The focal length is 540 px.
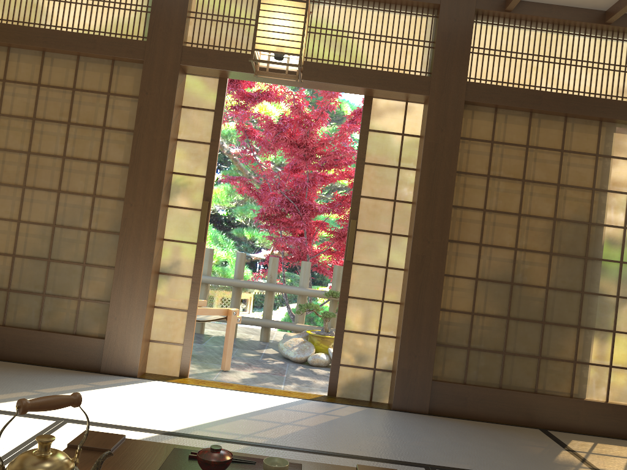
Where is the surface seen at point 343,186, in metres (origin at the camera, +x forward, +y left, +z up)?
(10.29, -0.57, 0.92)

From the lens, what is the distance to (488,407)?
3.82 m

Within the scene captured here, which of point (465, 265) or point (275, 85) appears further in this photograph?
point (275, 85)

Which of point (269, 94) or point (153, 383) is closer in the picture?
point (153, 383)

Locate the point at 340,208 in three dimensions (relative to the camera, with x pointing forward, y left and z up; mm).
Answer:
(7026, -345, 345)

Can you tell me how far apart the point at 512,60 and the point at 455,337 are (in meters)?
2.05

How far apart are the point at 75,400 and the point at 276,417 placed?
2261 millimetres

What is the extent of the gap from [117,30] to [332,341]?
3605 millimetres

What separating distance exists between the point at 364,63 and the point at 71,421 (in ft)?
9.75

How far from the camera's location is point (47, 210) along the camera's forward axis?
391 centimetres

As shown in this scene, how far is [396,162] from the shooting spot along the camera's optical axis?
13.3 ft

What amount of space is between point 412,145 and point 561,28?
137 cm

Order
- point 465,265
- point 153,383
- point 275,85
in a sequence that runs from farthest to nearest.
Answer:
point 275,85 → point 465,265 → point 153,383

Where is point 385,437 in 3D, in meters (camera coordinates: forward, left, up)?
(3.13, -0.41, -1.17)

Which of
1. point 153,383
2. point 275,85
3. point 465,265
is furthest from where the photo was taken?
point 275,85

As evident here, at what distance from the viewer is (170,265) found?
13.2 feet

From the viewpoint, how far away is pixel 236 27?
156 inches

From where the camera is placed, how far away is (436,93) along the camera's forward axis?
386cm

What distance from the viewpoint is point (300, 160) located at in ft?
21.7

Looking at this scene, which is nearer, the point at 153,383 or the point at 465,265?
the point at 153,383

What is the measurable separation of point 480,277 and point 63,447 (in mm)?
2820

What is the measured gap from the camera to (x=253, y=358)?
17.9 feet

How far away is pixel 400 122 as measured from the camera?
405cm
